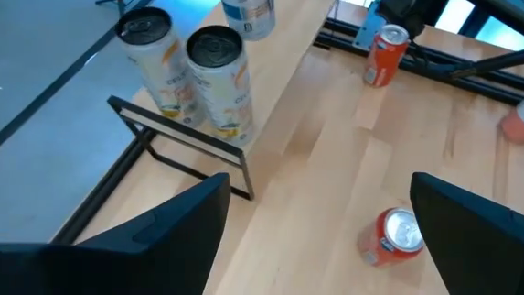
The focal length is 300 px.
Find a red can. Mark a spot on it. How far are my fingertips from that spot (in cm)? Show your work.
Where the fingertips would meet: at (317, 185), depth: about 11.0 cm
Red can: at (390, 244), depth: about 36.7 cm
Forward = object depth - fingertip depth = 36.7 - 11.0 = 25.7 cm
Right of the fingertips: about 11.5 cm
Down from the fingertips: about 11.9 cm
Distance = sqrt(forward^2 + right^2 + down^2) = sqrt(25.7^2 + 11.5^2 + 11.9^2) = 30.6 cm
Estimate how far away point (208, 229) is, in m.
0.087
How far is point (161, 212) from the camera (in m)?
0.074
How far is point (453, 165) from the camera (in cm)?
55.5
